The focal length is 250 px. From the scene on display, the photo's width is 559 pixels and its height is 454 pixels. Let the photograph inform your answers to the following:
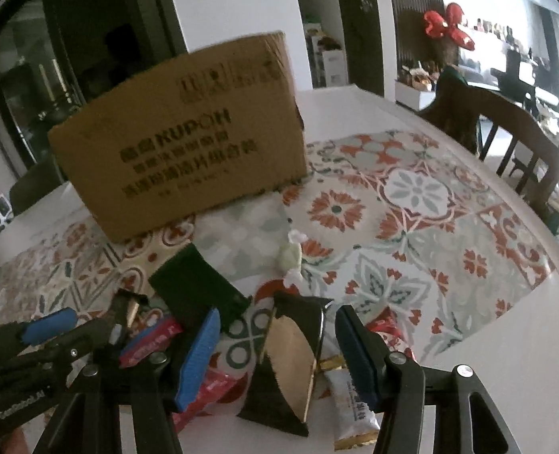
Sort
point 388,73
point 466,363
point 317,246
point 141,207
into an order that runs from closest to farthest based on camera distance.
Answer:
point 466,363 → point 317,246 → point 141,207 → point 388,73

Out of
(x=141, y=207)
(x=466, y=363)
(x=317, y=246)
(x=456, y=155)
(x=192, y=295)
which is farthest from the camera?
(x=456, y=155)

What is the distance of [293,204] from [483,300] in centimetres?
18.9

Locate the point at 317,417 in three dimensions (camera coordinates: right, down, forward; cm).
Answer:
(2.2, 10.5, 10.6)

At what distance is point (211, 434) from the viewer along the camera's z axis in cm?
10.4

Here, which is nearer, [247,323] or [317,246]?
[247,323]

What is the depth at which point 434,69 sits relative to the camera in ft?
5.454

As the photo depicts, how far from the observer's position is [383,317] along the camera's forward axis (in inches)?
5.07

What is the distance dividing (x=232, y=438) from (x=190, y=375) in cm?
7.9

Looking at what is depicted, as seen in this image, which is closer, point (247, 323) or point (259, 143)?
point (247, 323)

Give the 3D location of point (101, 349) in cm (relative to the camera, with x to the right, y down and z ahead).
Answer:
(-14.0, 9.3, 13.7)

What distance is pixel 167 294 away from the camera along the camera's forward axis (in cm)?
17.5

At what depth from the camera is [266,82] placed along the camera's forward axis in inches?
6.93

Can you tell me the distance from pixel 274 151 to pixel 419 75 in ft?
7.256

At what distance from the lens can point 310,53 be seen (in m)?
2.874

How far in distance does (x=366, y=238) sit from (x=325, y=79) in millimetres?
3516

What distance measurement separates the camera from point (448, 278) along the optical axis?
15.0 cm

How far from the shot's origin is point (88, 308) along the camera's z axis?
185mm

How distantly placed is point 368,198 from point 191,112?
0.577ft

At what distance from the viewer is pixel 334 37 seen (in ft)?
8.777

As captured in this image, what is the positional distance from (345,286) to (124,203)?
21.4cm

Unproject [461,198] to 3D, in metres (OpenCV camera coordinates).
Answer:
(0.189, -0.033, 0.205)
